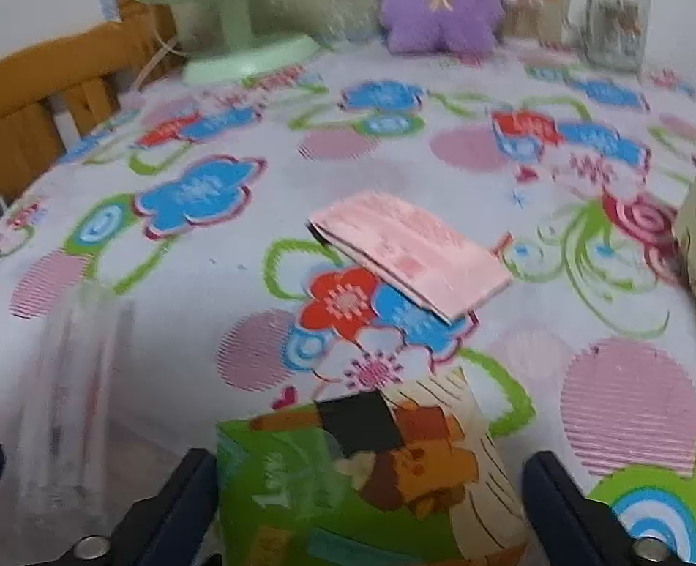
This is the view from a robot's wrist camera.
- How far off is the spot at pixel (173, 94) from whoever took this picture? Tell me briefly.
- Depth: 45.7 cm.
- For my depth test, please say which of the spot at pixel (508, 393) and the spot at pixel (415, 501) is the farther object. Tell me briefly.
- Looks like the spot at pixel (508, 393).
- What's the camera's distance to the spot at pixel (458, 42)? Answer in a sentence.
- The camera is 43.5 cm from the spot at pixel (458, 42).
